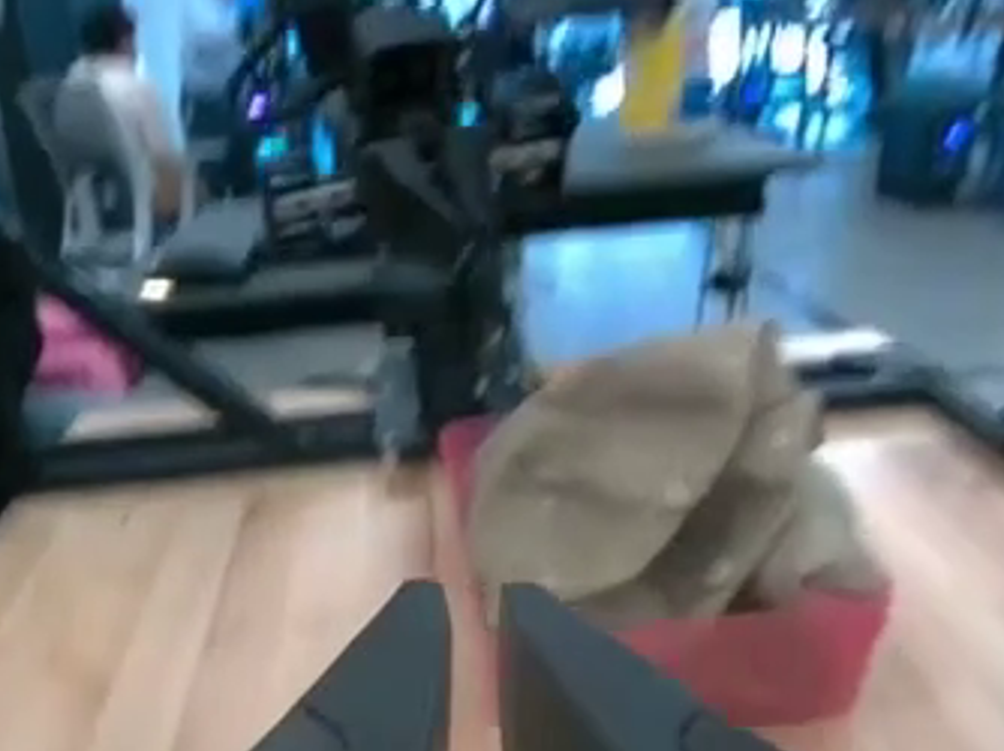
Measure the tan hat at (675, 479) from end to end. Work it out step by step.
Real size ≈ 16.6 cm
Edges: (469, 522), (810, 452)
Size in the image = √((810 - 469)² + (522 - 452)²) = 348 px
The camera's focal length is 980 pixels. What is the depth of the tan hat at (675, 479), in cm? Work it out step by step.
Depth = focal length · real size / size in the image = 980 · 16.6 / 348 = 46.7 cm
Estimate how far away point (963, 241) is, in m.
3.943
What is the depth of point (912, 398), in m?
0.750
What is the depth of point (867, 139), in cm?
451.1
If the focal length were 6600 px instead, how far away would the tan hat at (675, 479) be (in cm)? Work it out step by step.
Depth = focal length · real size / size in the image = 6600 · 16.6 / 348 = 314.8 cm
